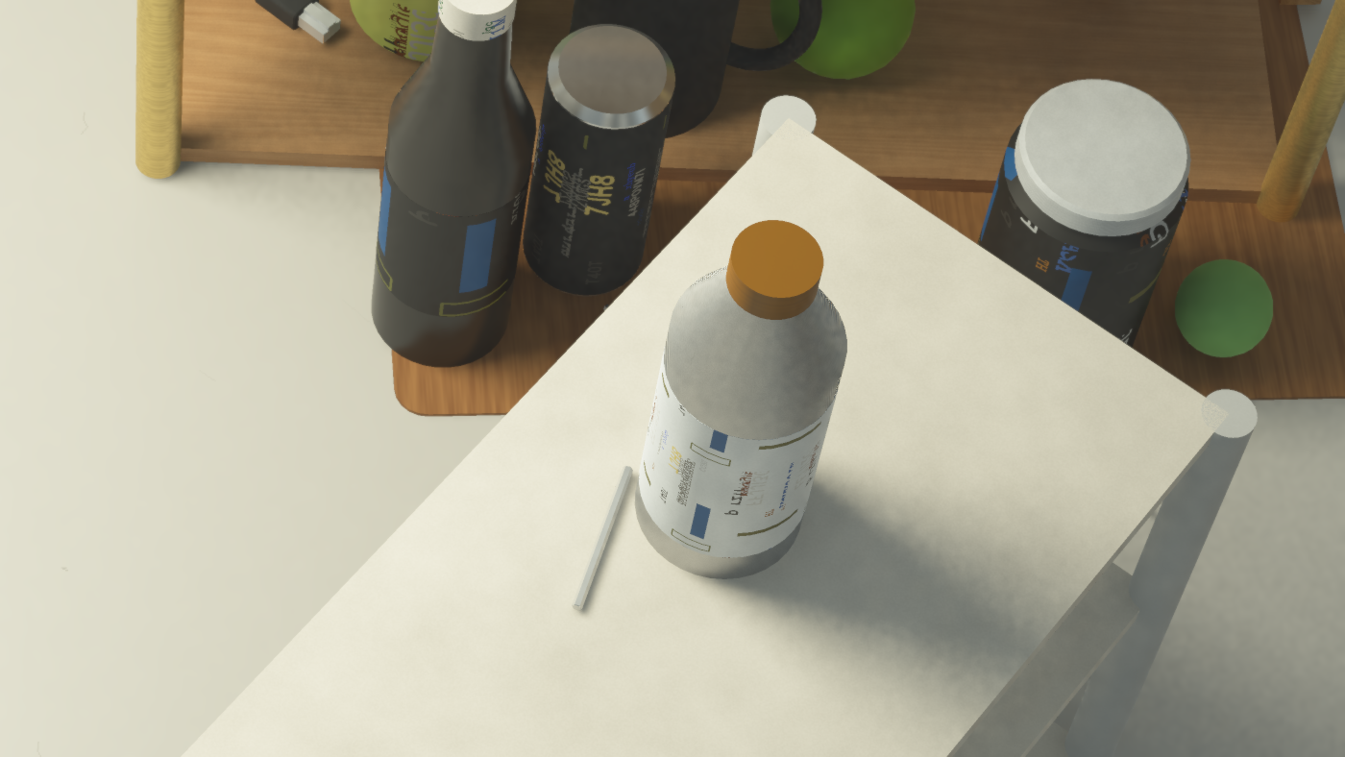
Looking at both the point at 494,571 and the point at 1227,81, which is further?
the point at 1227,81

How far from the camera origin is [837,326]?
4.595 ft

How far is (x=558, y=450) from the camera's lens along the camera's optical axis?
150.0 centimetres

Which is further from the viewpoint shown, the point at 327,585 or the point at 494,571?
the point at 327,585

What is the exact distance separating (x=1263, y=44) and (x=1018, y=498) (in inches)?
20.76

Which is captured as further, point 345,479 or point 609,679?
point 345,479

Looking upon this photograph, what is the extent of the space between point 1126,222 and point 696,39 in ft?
0.698

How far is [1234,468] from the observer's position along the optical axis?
1558 mm

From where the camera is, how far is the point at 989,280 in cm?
156.0

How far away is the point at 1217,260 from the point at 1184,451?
348 millimetres

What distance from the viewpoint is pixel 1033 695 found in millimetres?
1619

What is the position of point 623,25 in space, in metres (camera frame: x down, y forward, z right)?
(-0.151, 1.832, -0.021)

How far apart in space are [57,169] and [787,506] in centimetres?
53.5

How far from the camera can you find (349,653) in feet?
4.750

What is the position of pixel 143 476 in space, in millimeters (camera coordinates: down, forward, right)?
(41, 1789, -222)

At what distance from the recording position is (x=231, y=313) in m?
1.837

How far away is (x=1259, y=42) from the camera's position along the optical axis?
1964mm
